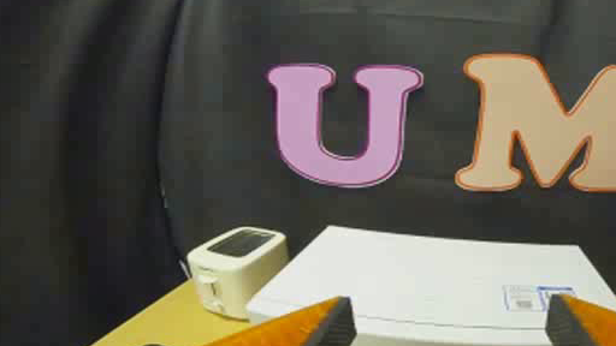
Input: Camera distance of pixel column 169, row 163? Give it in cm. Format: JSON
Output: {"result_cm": 87.4}
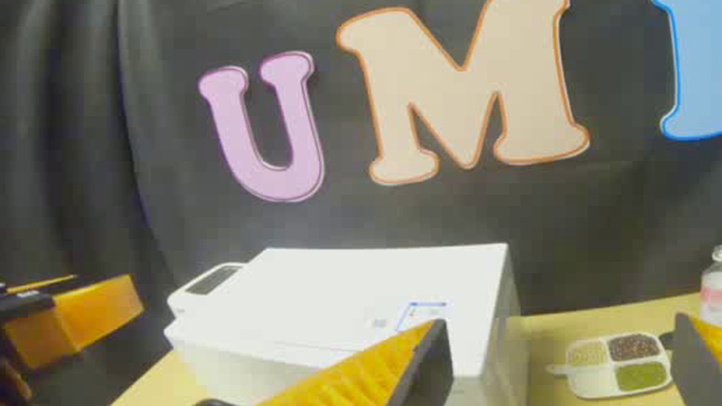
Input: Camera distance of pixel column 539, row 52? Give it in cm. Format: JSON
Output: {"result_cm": 58.5}
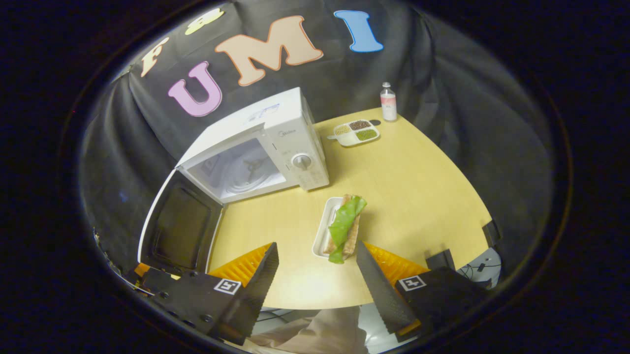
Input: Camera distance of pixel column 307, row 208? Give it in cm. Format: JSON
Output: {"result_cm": 42.6}
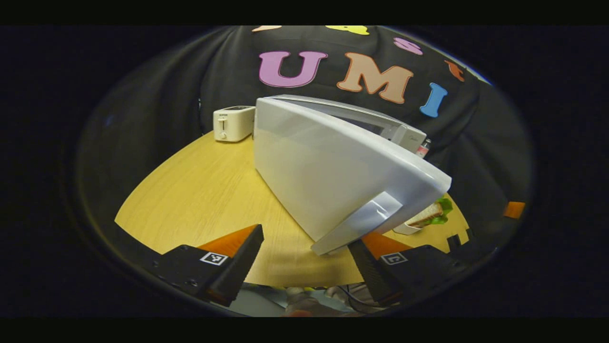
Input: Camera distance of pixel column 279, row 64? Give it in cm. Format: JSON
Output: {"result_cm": 50.2}
